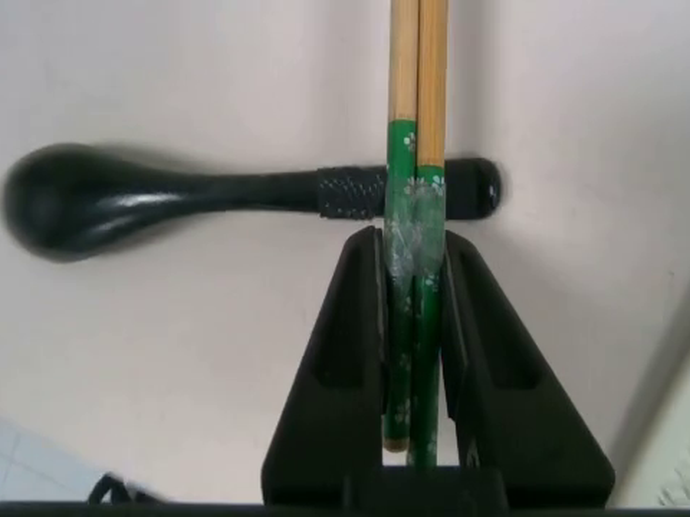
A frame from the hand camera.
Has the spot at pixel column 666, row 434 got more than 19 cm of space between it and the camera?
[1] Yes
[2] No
2

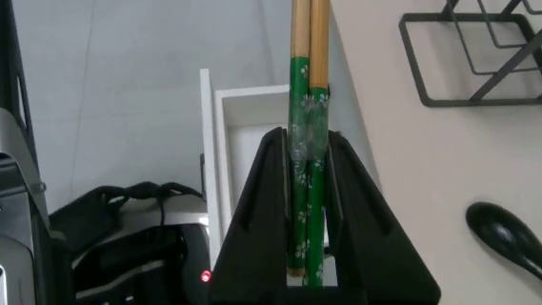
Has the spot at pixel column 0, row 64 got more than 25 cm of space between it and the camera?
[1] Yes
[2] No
1

